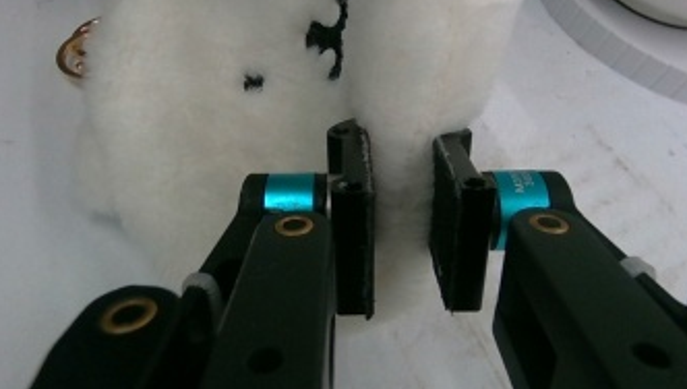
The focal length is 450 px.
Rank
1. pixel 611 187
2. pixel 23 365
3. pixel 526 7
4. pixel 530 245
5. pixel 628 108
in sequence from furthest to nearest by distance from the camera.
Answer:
pixel 526 7 > pixel 628 108 > pixel 611 187 > pixel 23 365 > pixel 530 245

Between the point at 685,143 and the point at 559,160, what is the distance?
0.215 ft

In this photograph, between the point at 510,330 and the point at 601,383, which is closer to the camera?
the point at 601,383

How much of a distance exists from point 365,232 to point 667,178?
0.159 metres

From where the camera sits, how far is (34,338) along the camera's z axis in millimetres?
127

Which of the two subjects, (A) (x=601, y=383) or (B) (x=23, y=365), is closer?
(A) (x=601, y=383)

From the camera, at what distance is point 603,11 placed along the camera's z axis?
0.214 meters

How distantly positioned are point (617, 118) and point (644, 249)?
6.5 centimetres

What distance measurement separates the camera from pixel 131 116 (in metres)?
0.151

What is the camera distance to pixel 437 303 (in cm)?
14.0

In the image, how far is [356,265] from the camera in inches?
3.42

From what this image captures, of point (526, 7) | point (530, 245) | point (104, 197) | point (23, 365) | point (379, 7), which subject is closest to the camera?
point (530, 245)

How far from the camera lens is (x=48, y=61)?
181 mm

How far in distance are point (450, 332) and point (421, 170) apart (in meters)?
0.056

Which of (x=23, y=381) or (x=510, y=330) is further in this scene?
(x=23, y=381)

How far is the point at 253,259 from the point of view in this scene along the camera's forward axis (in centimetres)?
6.7

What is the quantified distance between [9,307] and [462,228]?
0.422ft

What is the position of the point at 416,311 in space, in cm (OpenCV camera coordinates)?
(2.3, 3.6, 13.8)

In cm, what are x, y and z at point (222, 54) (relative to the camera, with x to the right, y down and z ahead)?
(-4.3, -5.0, 15.9)

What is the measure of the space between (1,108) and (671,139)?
0.270 m

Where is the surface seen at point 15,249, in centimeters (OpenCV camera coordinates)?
(-10.0, 1.7, 14.0)

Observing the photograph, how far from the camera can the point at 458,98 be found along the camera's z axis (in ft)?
0.361

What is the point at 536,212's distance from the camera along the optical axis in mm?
78
